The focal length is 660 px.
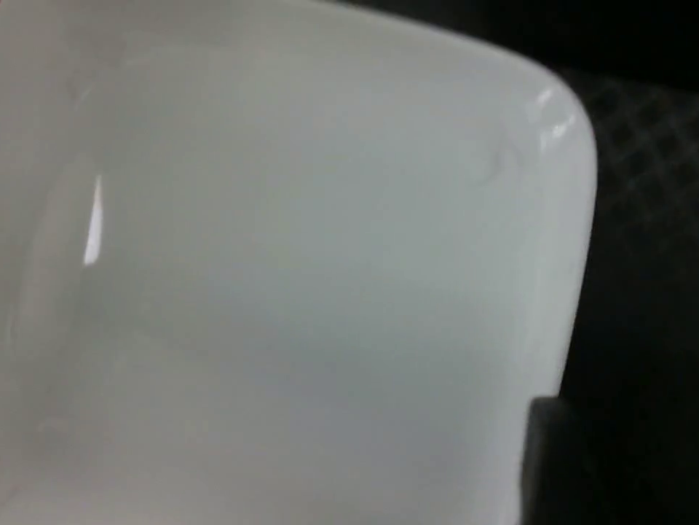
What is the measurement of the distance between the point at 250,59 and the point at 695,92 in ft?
0.493

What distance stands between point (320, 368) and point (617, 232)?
11.4 cm

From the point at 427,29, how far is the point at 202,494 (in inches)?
7.39

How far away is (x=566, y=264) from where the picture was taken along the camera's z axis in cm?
20.5

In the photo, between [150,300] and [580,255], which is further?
[150,300]

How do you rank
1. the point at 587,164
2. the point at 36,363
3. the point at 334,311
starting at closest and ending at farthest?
the point at 587,164
the point at 334,311
the point at 36,363

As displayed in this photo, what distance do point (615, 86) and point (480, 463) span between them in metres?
0.130

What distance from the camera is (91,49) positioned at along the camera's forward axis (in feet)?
0.871

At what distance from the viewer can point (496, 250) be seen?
8.35 inches

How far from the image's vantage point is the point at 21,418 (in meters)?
0.286

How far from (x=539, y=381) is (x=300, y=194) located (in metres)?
0.106

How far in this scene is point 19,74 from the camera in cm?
27.5

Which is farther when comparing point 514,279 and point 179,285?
point 179,285

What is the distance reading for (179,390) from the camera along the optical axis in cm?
26.2

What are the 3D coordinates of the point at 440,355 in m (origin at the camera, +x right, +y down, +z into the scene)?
(0.031, 0.032, 0.222)

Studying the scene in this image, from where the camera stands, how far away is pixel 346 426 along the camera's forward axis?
23.7cm

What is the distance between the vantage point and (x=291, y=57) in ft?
0.770

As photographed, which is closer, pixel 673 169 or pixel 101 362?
pixel 673 169

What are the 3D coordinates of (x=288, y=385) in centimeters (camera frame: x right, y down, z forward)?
(-2.2, 4.5, 24.5)

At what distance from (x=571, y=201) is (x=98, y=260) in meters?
0.184

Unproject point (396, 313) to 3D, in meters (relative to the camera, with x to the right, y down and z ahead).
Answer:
(0.016, 0.018, 0.229)

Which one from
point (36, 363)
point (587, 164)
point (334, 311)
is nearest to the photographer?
point (587, 164)

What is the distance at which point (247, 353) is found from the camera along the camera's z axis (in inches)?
9.88
